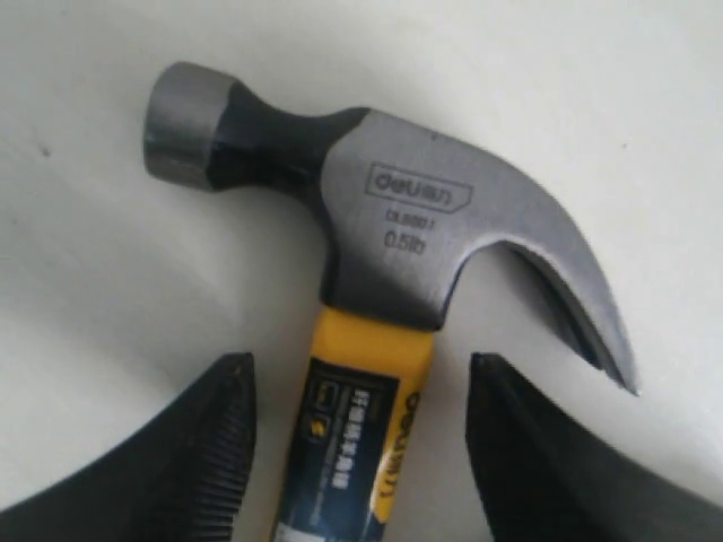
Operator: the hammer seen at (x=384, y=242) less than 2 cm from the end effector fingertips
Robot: No.
